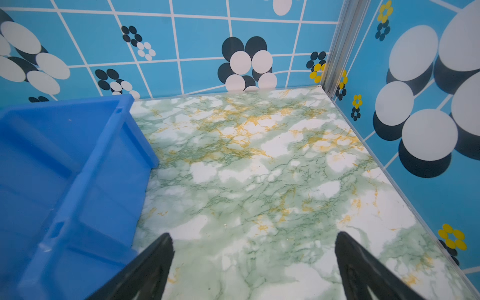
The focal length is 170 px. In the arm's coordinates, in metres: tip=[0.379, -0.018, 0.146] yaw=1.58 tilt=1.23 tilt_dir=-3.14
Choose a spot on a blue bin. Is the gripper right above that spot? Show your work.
Blue bin: at (79, 159)
Spot straight below the gripper: (246, 279)
Error right in the image ≈ -0.284 m
Error up in the image ≈ 0.152 m
Image right, in the arm's axes = (cos(yaw), sin(yaw)) = (cos(1.58), sin(1.58)) = (-0.009, 1.000)
Image up, in the arm's axes = (-sin(yaw), cos(yaw)) = (-1.000, -0.009)
Move = error right × image right + error up × image up = -0.284 × (-0.009, 1.000) + 0.152 × (-1.000, -0.009) = (-0.149, -0.285) m
New position = tip + move = (0.379, -0.018) + (-0.149, -0.285) = (0.230, -0.303) m
Length of the move = √((-0.149)² + (-0.285)²) = 0.322 m
Lined up (within 0.02 m)? 0.322 ≥ 0.02, so no
